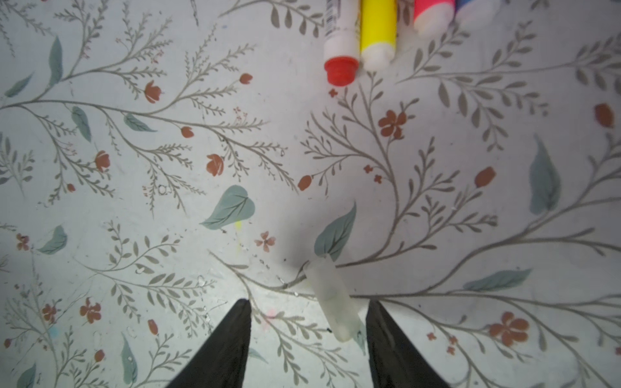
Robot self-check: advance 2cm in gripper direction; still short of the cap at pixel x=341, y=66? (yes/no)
yes
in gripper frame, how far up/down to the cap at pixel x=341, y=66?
up: 8.9cm
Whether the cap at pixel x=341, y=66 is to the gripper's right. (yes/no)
yes
